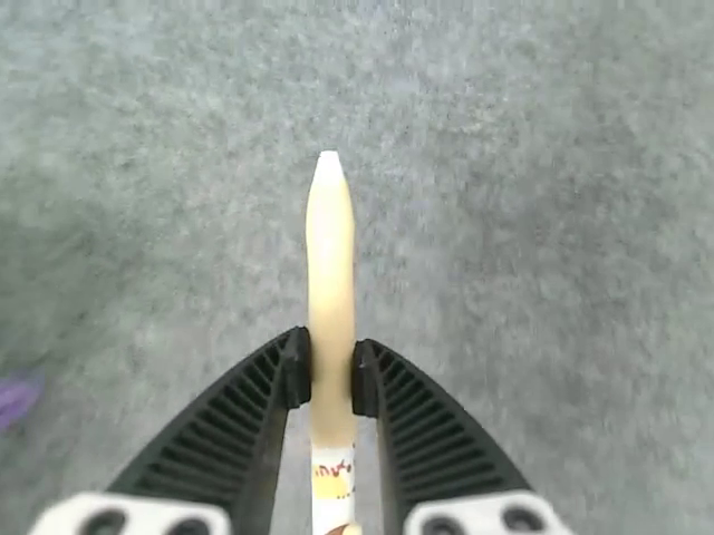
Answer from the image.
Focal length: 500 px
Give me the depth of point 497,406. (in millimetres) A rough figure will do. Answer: Estimated at 234 mm.
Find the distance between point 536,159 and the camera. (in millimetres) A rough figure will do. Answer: Looks like 232 mm.
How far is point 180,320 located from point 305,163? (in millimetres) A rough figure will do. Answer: I'd say 89 mm.
